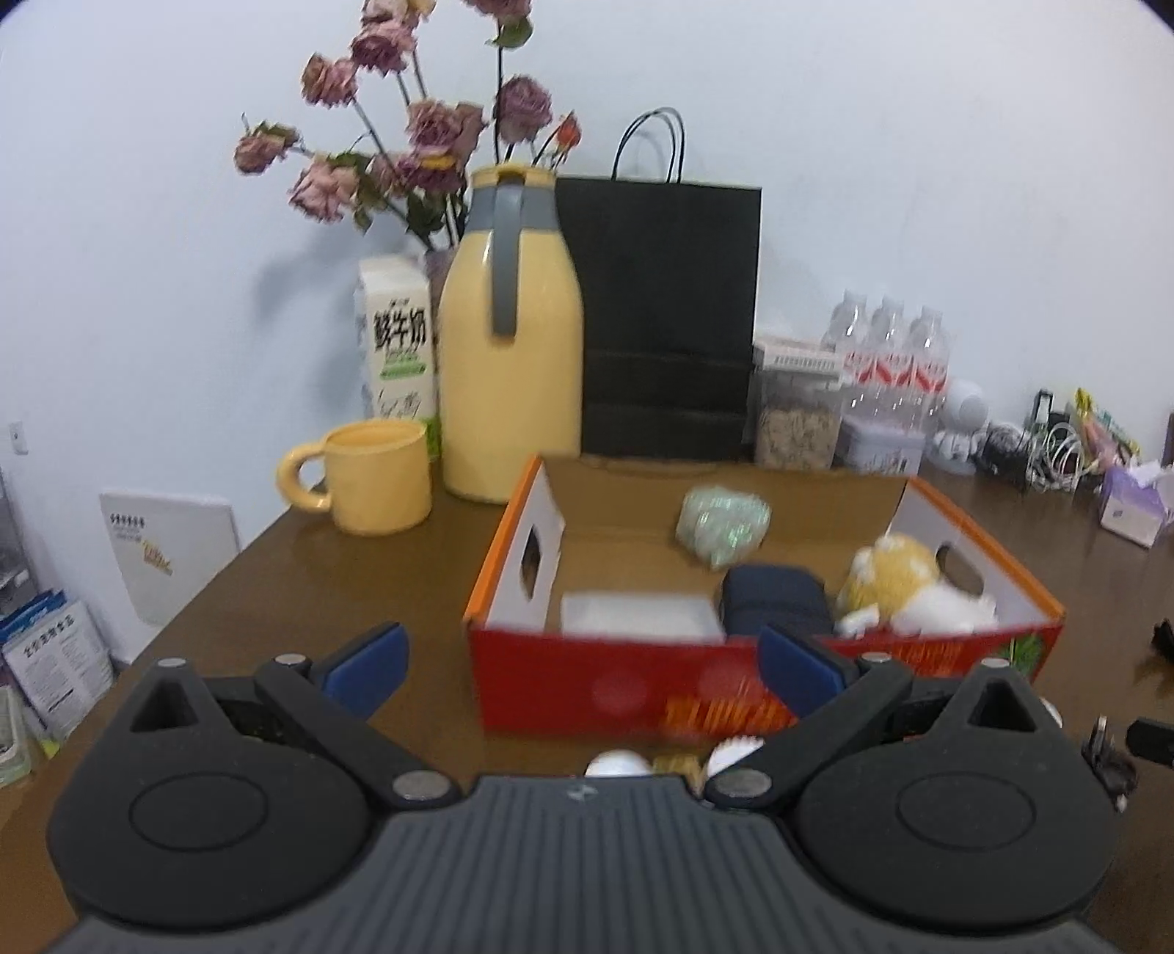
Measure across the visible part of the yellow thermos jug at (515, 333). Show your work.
Physical span ≈ 13.2 cm
Edge pixels: (439, 333), (582, 333)
Apparent span = 582 - 439 = 143 px
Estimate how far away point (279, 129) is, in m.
0.456
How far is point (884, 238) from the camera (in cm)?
62.0
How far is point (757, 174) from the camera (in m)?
0.605
